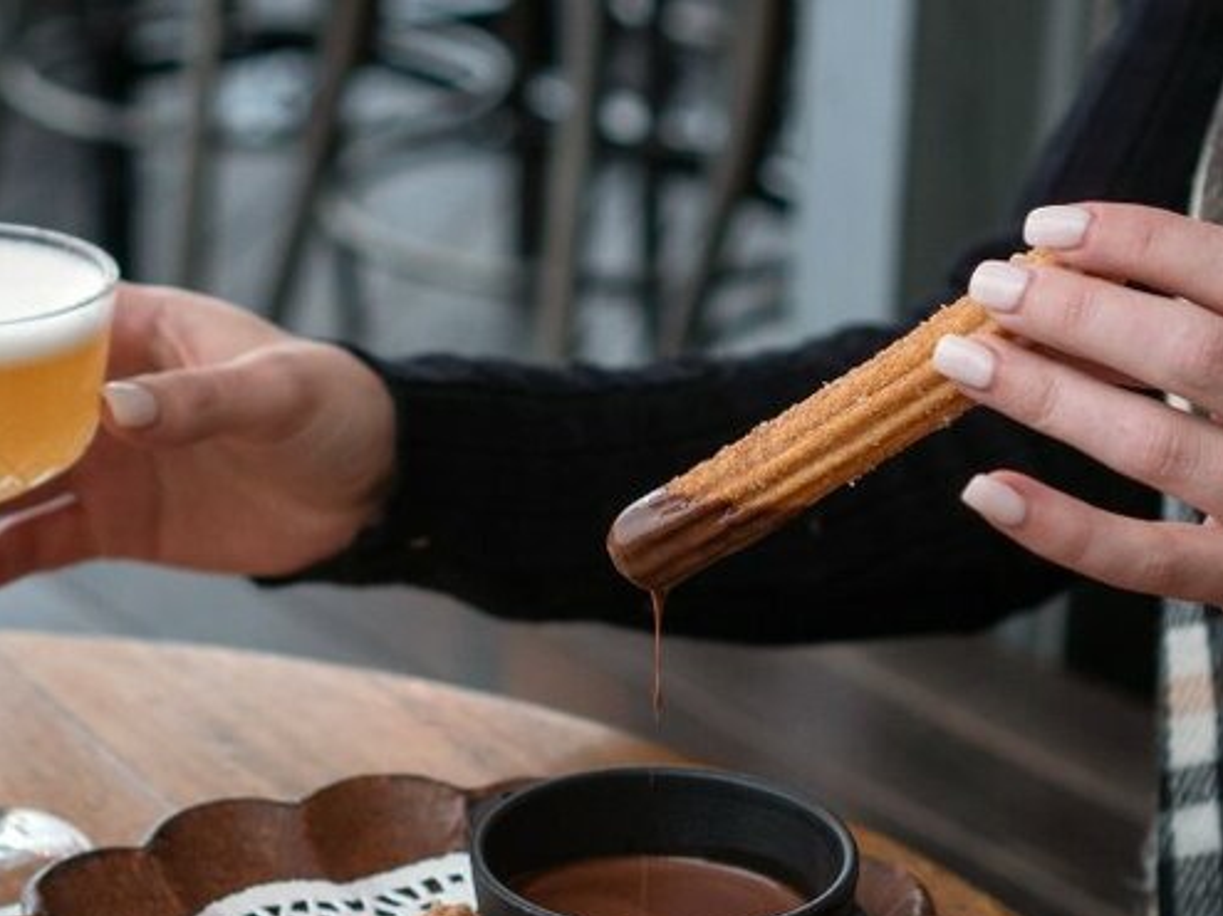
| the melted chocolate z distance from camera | 0.97 meters. |
